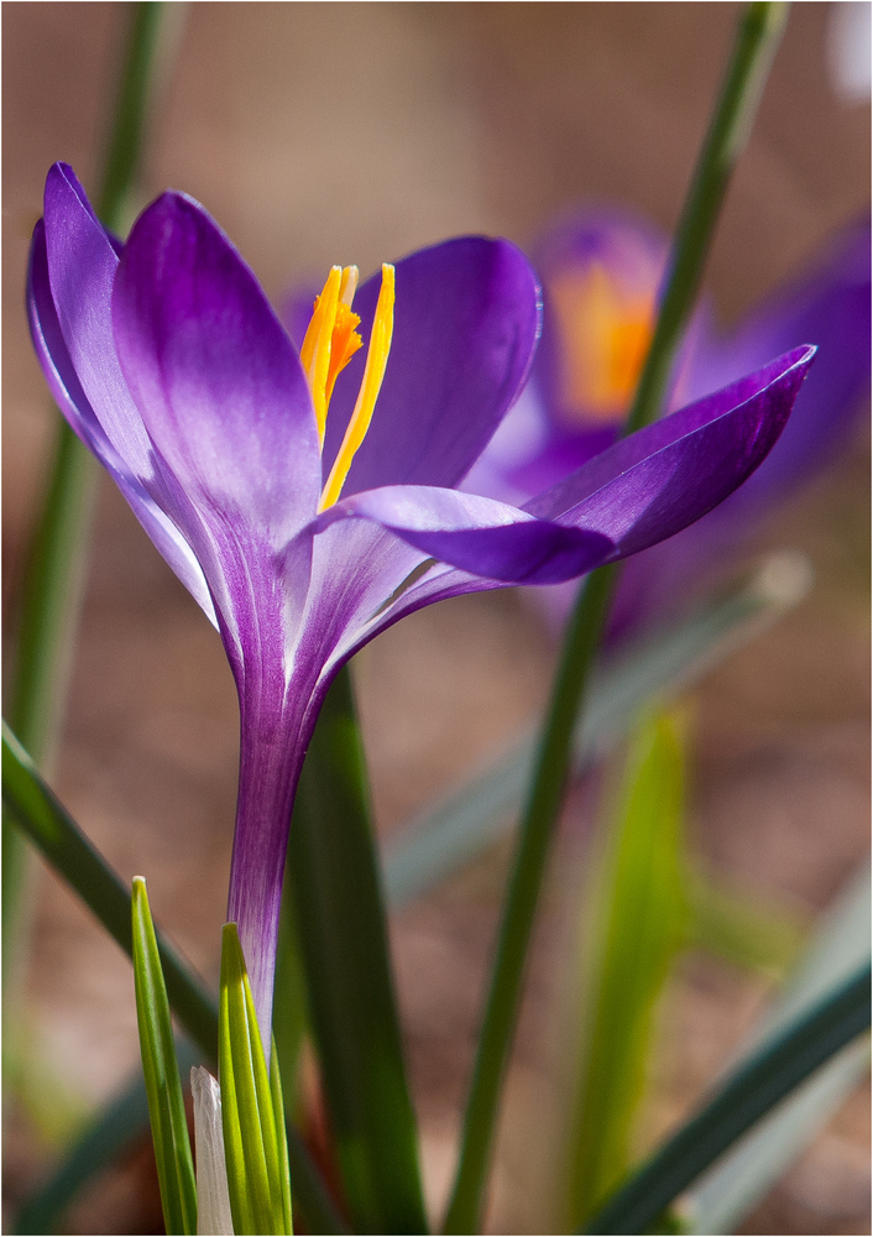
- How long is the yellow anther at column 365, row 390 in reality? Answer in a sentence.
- In the real world, the longest dimension of the yellow anther at column 365, row 390 is about 2.0 cm.
